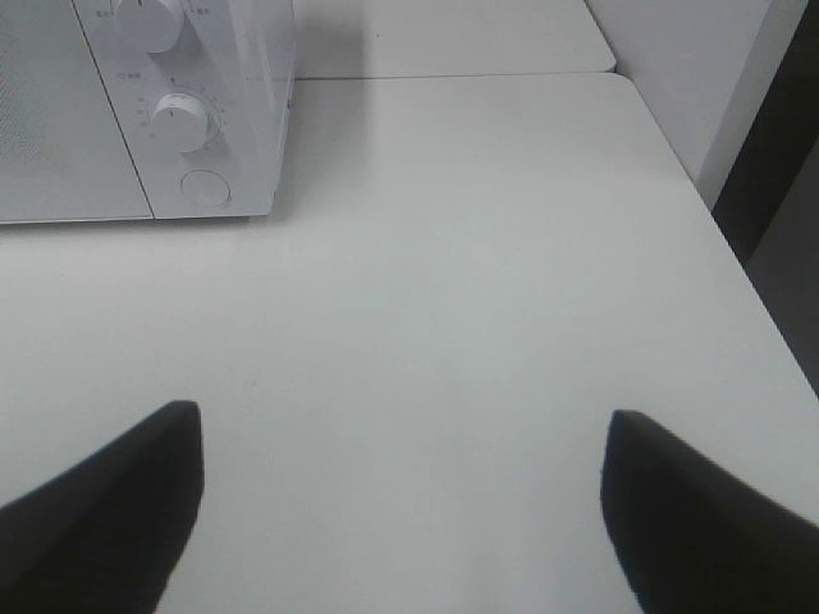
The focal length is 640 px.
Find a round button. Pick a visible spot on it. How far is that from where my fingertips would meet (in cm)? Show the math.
Where the fingertips would meet: at (410, 449), depth ≈ 12.0 cm
Round button: at (206, 188), depth ≈ 49.1 cm
Forward = object depth − fingertip depth = 49.1 − 12.0 = 37.1 cm
Right of the fingertips ≈ -15.5 cm
Down from the fingertips ≈ -10.4 cm
Total distance = √(forward² + right² + down²) = √(37.1² + (-15.5)² + (-10.4)²) = 41.5 cm
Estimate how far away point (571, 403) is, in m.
0.402
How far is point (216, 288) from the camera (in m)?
0.476
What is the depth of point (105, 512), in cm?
8.1
